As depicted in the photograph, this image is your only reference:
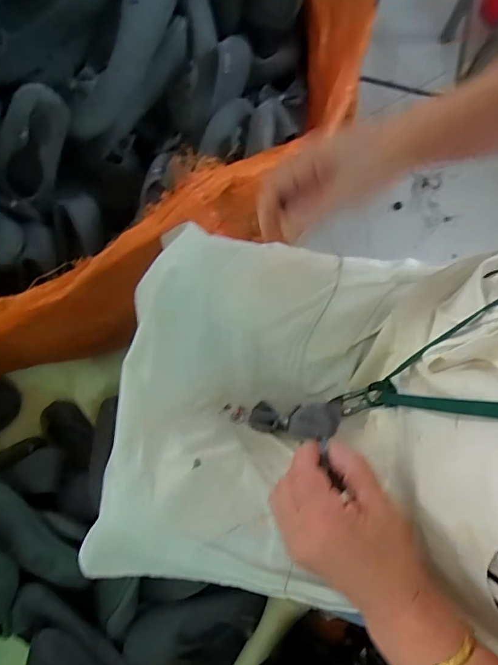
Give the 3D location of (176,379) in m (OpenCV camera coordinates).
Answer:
(-0.079, 0.053, 0.457)

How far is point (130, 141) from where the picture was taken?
2.431 ft

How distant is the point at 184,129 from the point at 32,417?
59.8 centimetres

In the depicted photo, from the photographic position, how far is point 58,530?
0.64 m

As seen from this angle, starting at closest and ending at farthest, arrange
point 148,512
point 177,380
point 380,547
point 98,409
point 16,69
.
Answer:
point 380,547 → point 148,512 → point 177,380 → point 16,69 → point 98,409

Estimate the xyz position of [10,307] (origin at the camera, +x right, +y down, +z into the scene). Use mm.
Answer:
(-331, -31, 587)

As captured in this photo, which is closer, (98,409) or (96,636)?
(96,636)

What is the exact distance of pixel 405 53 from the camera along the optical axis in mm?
1158

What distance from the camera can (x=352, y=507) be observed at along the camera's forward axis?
284 millimetres

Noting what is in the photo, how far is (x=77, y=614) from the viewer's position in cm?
62.6

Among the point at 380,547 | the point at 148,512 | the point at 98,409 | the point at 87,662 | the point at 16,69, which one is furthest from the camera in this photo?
the point at 98,409

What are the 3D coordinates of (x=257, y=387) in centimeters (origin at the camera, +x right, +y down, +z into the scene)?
(0.9, 6.4, 47.6)

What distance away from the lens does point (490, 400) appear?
0.25 m

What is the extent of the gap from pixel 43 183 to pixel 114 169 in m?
0.13

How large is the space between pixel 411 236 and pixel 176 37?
620 mm

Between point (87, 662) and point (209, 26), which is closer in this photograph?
point (87, 662)

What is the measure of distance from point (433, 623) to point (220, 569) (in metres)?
0.20

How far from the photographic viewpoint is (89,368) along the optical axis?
0.82 meters

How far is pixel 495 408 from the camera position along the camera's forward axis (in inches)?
9.70

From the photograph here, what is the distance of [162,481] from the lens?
0.38 m

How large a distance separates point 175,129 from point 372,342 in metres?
0.53

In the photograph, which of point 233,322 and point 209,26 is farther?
point 209,26

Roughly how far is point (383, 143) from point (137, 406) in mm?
324
